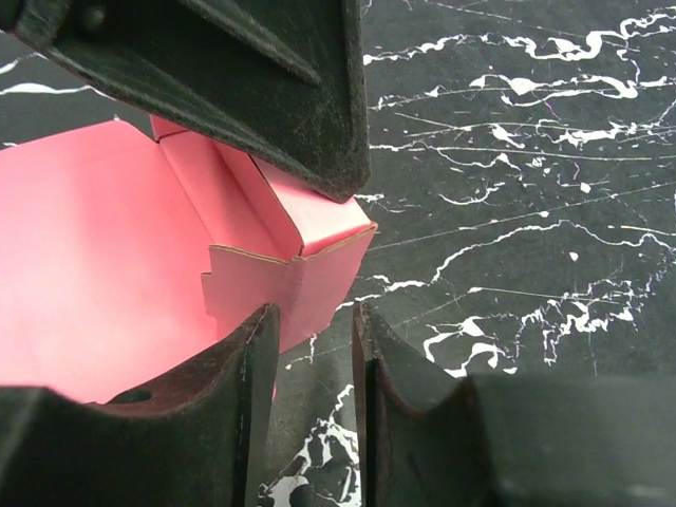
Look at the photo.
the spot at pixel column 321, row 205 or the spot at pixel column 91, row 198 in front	The spot at pixel column 321, row 205.
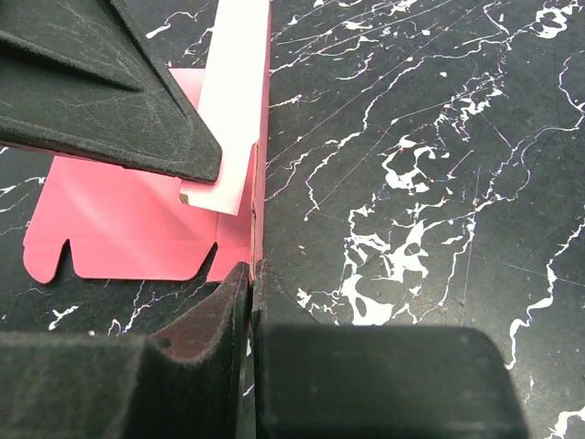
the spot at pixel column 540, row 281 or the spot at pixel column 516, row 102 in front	The spot at pixel column 540, row 281.
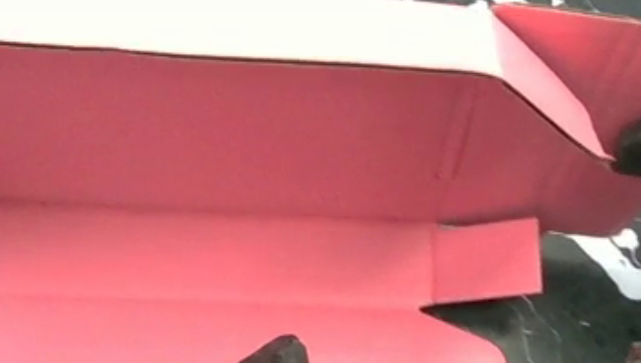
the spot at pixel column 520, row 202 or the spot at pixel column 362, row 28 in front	The spot at pixel column 362, row 28.
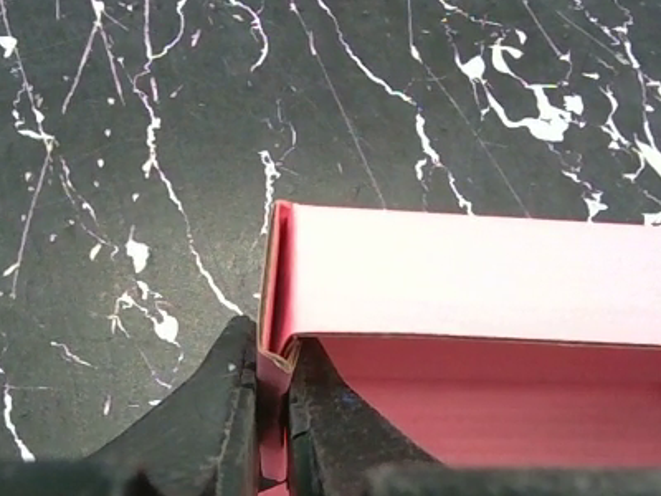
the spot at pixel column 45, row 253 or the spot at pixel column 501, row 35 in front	The spot at pixel column 45, row 253.
